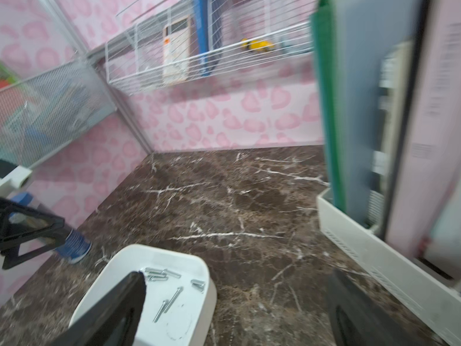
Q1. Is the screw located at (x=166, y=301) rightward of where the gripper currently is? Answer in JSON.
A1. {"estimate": false}

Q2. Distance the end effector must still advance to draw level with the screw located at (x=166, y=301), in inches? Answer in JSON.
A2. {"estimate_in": 6.6}

